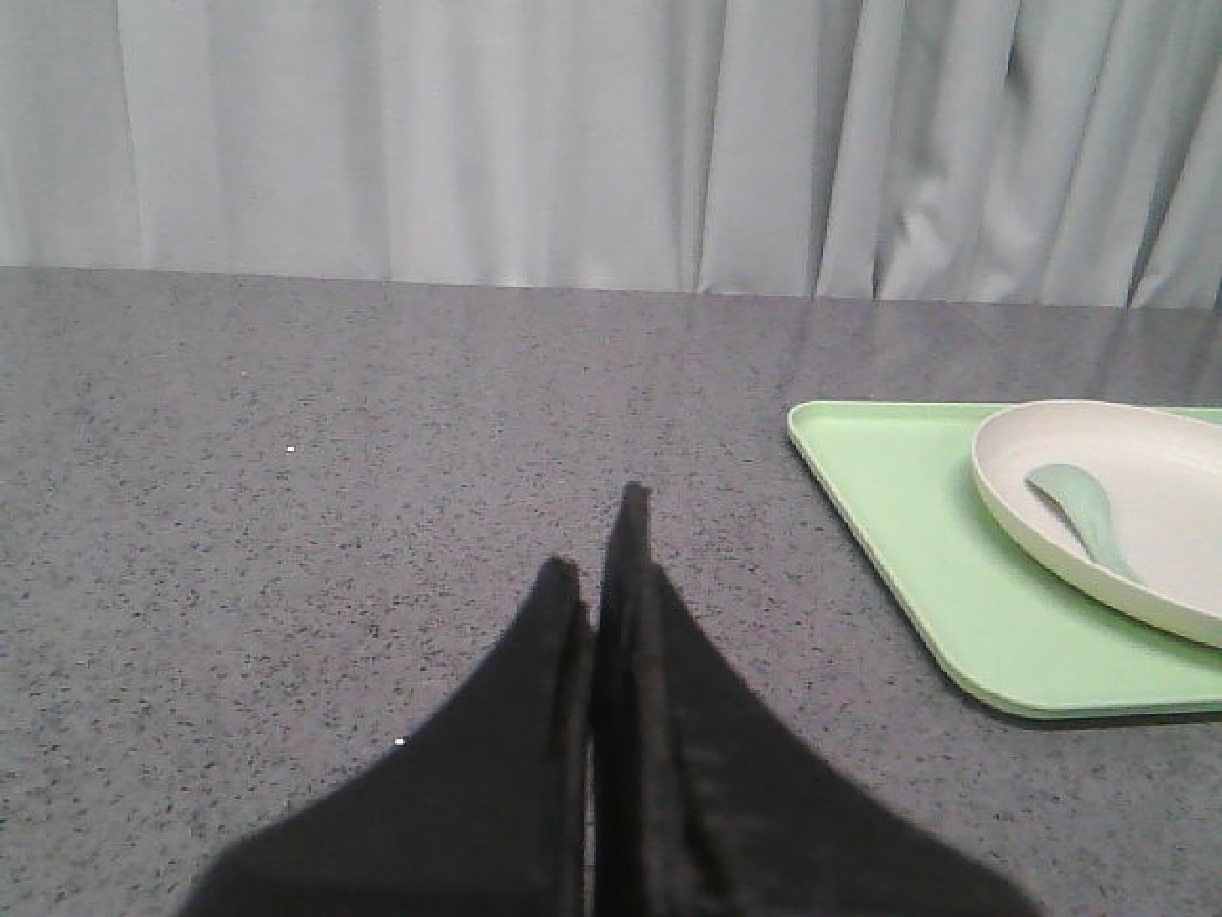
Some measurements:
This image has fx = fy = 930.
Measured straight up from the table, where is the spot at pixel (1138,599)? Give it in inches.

1.0 in

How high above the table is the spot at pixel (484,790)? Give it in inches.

8.2 in

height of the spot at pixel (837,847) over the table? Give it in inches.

8.3 in

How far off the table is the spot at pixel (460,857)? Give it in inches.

8.3 in

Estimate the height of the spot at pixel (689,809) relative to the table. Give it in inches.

8.1 in

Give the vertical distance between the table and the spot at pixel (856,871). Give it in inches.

8.3 in

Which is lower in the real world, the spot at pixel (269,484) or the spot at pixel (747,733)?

the spot at pixel (269,484)

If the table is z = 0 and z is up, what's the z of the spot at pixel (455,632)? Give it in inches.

0.0 in

